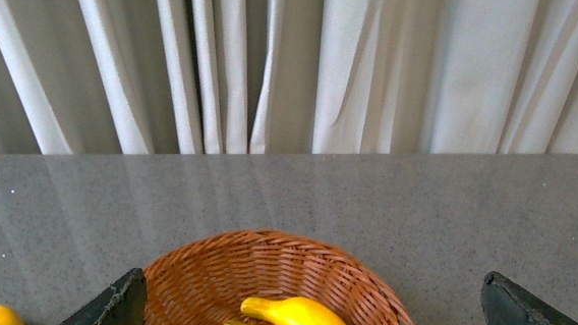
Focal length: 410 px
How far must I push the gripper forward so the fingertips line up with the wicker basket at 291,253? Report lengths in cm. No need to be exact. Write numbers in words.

twenty-two centimetres

